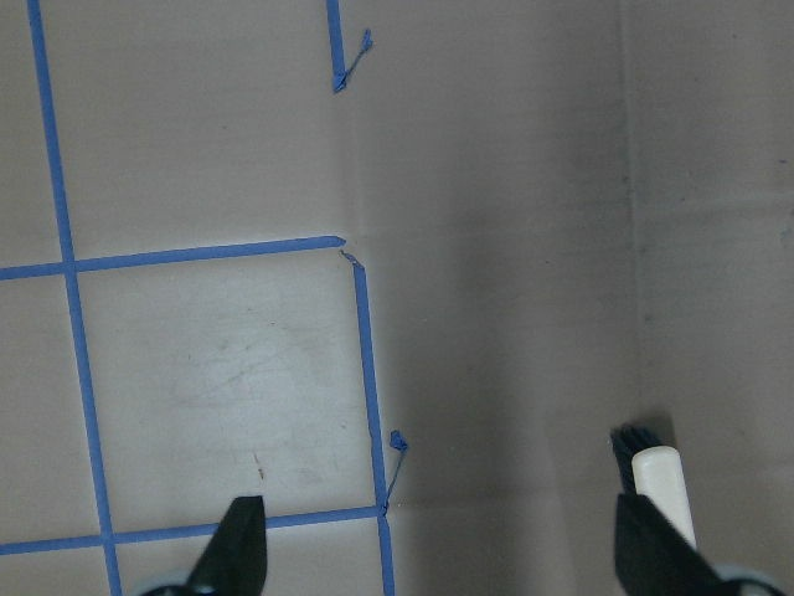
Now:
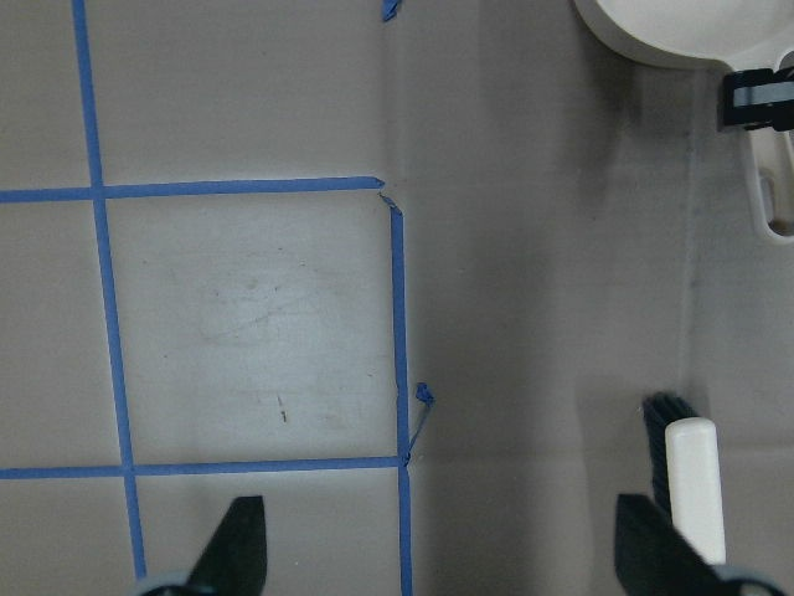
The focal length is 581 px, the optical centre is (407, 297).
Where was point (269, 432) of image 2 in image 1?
[248, 491]
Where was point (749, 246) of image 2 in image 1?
[696, 279]
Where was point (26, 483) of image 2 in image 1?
[5, 560]
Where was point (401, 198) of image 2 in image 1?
[362, 254]
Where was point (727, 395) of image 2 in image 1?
[690, 422]
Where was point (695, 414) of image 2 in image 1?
[659, 442]
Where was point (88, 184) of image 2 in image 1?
[60, 259]
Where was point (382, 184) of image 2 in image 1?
[343, 242]
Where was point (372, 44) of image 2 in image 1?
[326, 113]
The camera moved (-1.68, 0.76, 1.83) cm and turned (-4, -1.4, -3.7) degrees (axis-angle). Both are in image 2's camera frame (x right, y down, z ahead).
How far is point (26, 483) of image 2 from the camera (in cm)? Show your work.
In image 1: (5, 560)
Lens distortion: small
Corrected for the turn = (5, 560) rotated by (4, 1.4, 3.7) degrees = (22, 484)
Parallax in x = 22 - 26 = -4 px, too small to triangulate
Depth by eye ≈ 49.3 cm
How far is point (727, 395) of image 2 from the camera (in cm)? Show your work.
In image 1: (690, 422)
Lens distortion: small
Corrected for the turn = (690, 422) rotated by (4, 1.4, 3.7) degrees = (696, 400)
Parallax in x = 696 - 727 = -31 px
Pixels from centre = 696 - 407 = 289 px
Depth = (focal length · move right - pixels from centre · move ahead) / parallax = (581 · (-1.68) - 289 · 1.83) / (-31) = (-976.08 - 528.87) / (-31) = -1504.95 / (-31) = 48.5 cm
